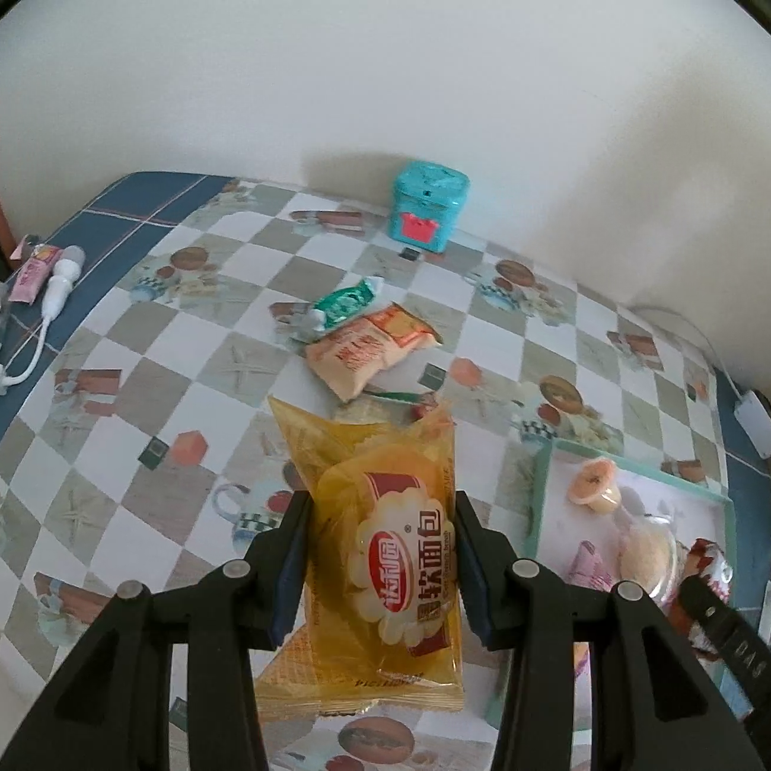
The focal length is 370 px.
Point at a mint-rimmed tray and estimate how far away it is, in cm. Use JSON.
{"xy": [541, 492], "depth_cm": 24.8}
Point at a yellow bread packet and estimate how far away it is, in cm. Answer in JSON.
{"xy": [378, 534], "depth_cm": 8.2}
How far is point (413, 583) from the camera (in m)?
0.082
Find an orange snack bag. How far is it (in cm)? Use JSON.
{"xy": [372, 350], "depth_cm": 27.6}
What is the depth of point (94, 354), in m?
0.279
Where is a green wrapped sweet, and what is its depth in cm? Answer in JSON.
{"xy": [346, 302], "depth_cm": 27.6}
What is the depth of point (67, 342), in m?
0.280
